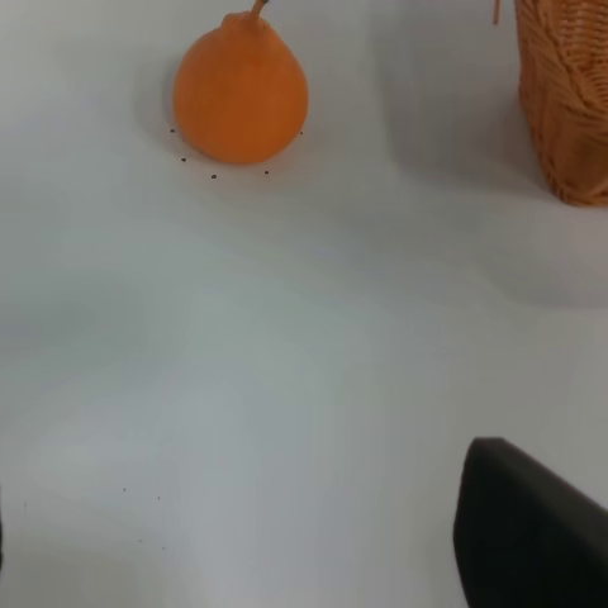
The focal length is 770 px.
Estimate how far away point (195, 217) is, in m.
0.47
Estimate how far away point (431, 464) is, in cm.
38.7
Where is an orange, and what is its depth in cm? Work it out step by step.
Pixel: (241, 91)
Opposite edges: (205, 35), (269, 158)
Size in the image = sqrt((269 - 205)^2 + (158 - 35)^2) = 139 px
Real size: about 8.3 cm
Depth = focal length * real size / size in the image = 770 * 8.3 / 139 = 46.0 cm
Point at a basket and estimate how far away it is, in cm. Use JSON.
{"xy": [565, 101], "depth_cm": 42.4}
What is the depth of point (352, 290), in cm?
44.2
